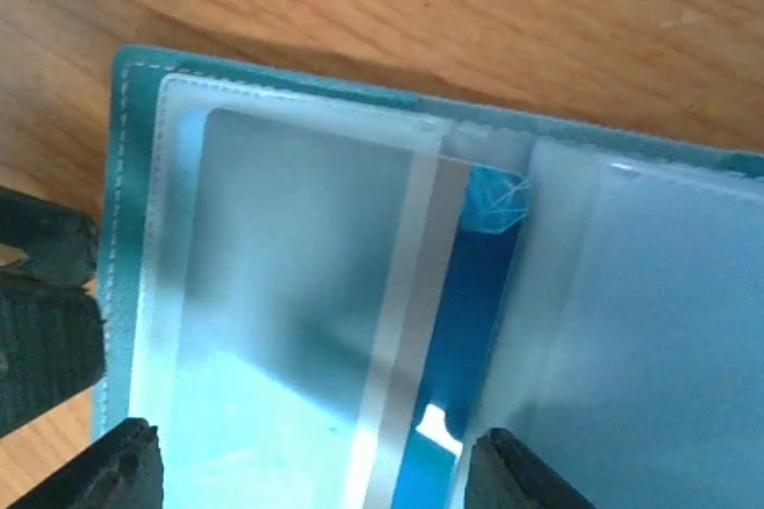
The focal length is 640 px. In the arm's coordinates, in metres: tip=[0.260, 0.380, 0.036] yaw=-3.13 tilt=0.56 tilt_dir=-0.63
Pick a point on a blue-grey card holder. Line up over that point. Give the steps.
Blue-grey card holder: pixel (357, 277)
Going straight down, the gripper lands at: (360, 412)
Gap right in the picture ≈ 0.000 m
Gap up in the picture ≈ 0.024 m
Picture right, in the arm's axes = (cos(yaw), sin(yaw)) = (cos(-3.13), sin(-3.13)) = (-1.000, -0.012)
Picture up, in the arm's axes = (-sin(yaw), cos(yaw)) = (0.012, -1.000)
Move = gap right * picture right + gap up * picture up = 0.000 * (-1.000, -0.012) + 0.024 * (0.012, -1.000) = (0.000, -0.024) m
Target = tip + move = (0.260, 0.380) + (0.000, -0.024) = (0.260, 0.356) m
Distance to move = sqrt(0.000^2 + (-0.024)^2) = 0.024 m
Lined up before the move (within 0.02 m)? 0.024 >= 0.02, so no
